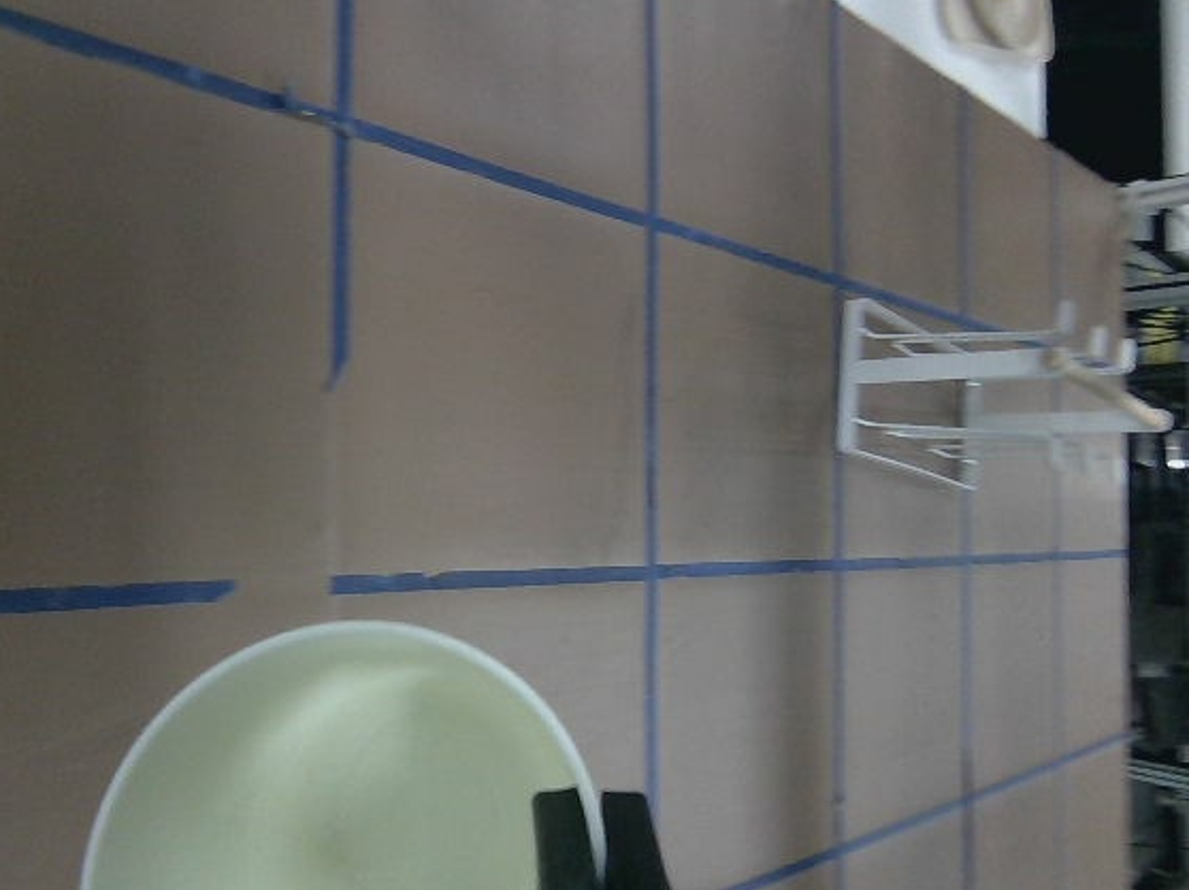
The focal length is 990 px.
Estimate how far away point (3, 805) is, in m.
0.407
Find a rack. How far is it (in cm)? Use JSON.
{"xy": [893, 356], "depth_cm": 88.6}
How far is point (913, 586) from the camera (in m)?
0.912
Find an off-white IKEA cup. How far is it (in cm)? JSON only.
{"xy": [329, 793], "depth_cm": 20.4}
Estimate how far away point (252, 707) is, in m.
0.188
